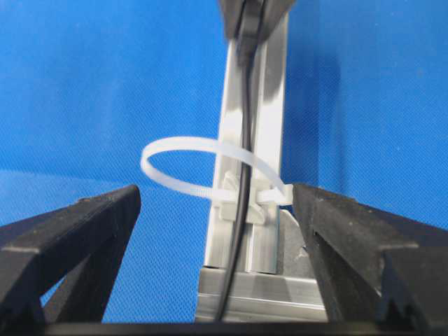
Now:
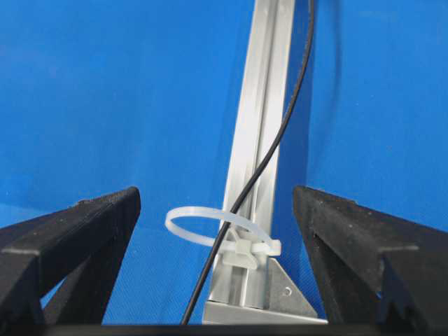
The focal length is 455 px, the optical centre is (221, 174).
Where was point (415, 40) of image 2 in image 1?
out of view
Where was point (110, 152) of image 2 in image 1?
[76, 94]
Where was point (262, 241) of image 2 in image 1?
[271, 187]
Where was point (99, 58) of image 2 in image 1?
out of view
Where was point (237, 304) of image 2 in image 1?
[242, 270]
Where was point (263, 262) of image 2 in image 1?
[273, 215]
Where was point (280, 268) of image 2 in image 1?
[294, 221]
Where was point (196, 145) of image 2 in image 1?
[181, 81]
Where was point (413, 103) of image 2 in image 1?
[443, 21]
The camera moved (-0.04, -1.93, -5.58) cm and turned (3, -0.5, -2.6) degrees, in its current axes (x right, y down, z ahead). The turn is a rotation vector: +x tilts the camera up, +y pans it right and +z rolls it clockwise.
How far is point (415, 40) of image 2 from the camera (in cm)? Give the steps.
Match in image 1: out of view, so can't triangulate
Depth by eye ≈ 35.7 cm
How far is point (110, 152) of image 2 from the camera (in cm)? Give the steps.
Match in image 1: (76, 94)
Lens distortion: small
With the camera's turn undone = (76, 94) rotated by (-3, 0.5, 2.6) degrees = (85, 112)
Disparity in y = 112 - 152 = -40 px
Pixels from centre = 112 - 174 = -62 px
Depth = (focal length * move down - pixels from centre * move ahead) / disparity = (455 * (-1.93) - (-62) * (-5.58)) / (-40) = (-878.15 - 345.96) / (-40) = -1224.11 / (-40) = 30.6 cm
